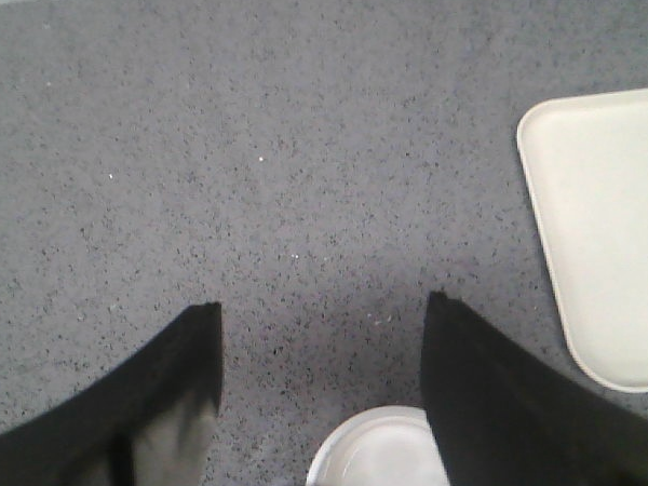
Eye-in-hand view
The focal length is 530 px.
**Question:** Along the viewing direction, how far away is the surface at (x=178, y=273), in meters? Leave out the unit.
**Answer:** 0.415

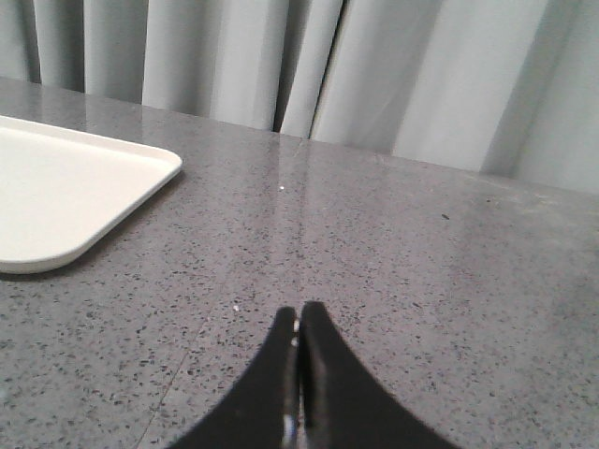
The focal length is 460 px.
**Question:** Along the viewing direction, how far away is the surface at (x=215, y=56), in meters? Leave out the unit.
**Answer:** 0.645

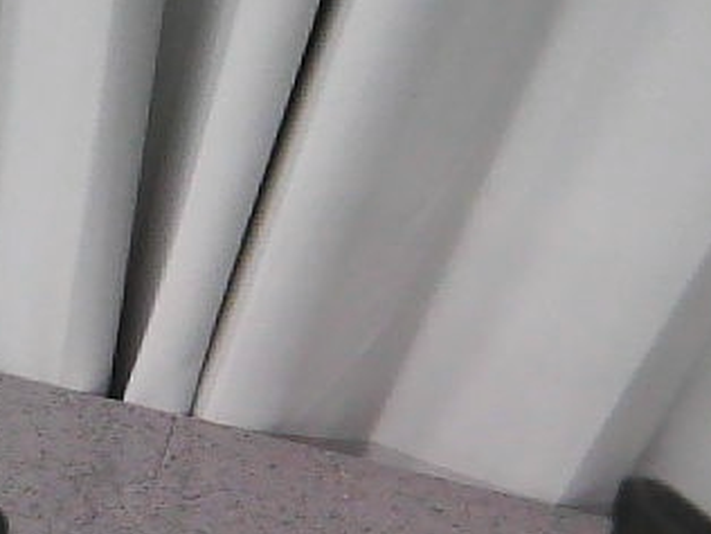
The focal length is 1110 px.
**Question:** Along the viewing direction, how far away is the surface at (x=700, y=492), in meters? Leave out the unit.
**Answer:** 0.743

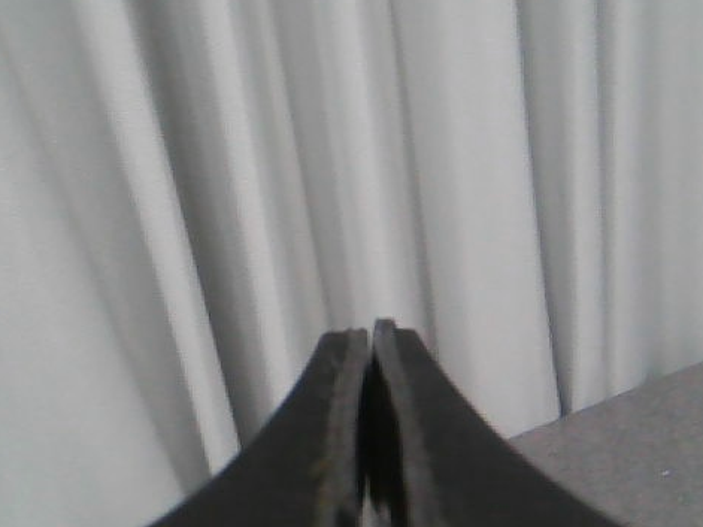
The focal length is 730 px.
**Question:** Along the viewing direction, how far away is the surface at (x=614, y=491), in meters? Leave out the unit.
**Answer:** 0.602

